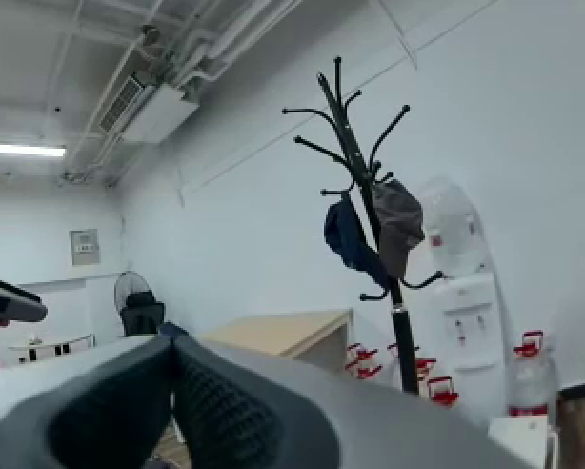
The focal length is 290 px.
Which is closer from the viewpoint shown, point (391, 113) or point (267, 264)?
point (391, 113)

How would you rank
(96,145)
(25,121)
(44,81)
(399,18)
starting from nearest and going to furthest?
(399,18) → (44,81) → (25,121) → (96,145)

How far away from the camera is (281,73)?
2.390 meters

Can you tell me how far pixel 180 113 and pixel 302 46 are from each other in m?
1.450

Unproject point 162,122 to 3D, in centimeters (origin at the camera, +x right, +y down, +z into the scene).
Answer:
(-138.0, -125.0, 281.3)

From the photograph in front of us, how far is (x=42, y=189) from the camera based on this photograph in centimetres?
333.9

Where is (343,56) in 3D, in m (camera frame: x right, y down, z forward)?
(0.476, -1.319, 2.061)

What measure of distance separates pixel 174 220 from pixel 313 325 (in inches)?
92.75

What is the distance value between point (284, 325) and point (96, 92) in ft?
10.837

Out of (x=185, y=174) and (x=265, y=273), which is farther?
(x=185, y=174)

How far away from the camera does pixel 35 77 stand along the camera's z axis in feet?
6.315

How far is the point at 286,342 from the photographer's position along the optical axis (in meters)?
1.676

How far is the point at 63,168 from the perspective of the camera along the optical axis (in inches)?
133.70

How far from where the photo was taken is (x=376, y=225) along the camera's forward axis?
0.927m

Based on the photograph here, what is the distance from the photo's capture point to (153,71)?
7.719ft

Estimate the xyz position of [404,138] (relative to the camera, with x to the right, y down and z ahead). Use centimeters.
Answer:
(76.7, -60.1, 192.8)

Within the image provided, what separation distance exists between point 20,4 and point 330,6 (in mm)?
2608

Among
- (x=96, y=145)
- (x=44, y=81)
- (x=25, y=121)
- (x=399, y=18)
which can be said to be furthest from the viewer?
(x=96, y=145)

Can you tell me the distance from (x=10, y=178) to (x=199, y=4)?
11.596ft

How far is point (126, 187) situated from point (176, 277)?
2035 mm

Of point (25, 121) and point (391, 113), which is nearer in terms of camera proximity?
point (391, 113)

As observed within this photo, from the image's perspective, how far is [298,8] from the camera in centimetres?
218.0

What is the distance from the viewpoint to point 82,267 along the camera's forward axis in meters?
3.753
